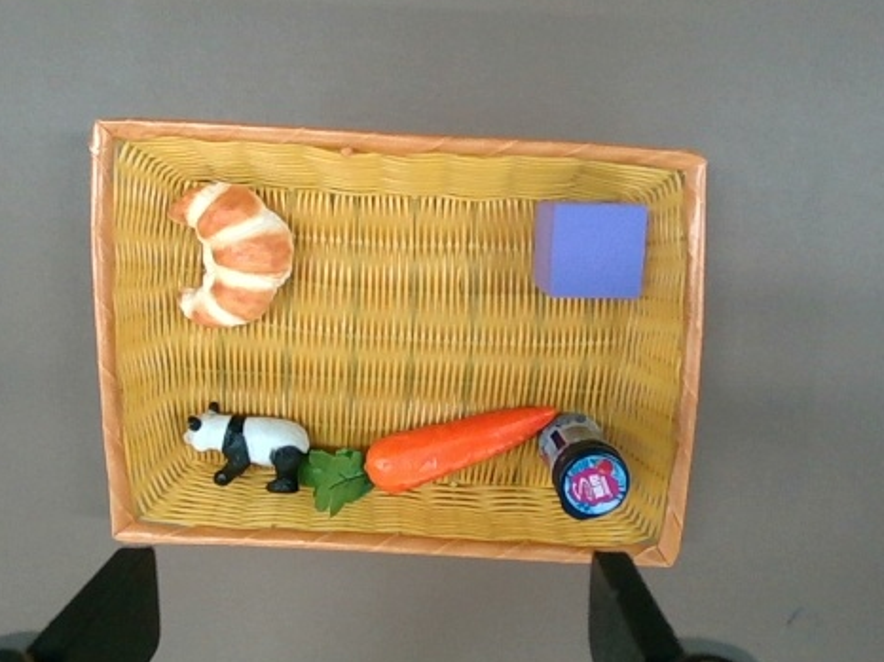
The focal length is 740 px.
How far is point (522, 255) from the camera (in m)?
0.533
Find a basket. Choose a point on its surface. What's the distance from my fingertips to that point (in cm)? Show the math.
Where the fingertips would meet: pixel (373, 595), depth ≈ 16.4 cm
Basket: pixel (410, 319), depth ≈ 54.1 cm
Forward = object depth - fingertip depth = 54.1 - 16.4 = 37.7 cm
Right of the fingertips ≈ 0.4 cm
Down from the fingertips ≈ -6.1 cm
Total distance = √(forward² + right² + down²) = √(37.7² + 0.4² + (-6.1)²) = 38.2 cm
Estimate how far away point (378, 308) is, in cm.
53.9
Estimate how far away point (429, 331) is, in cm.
54.2
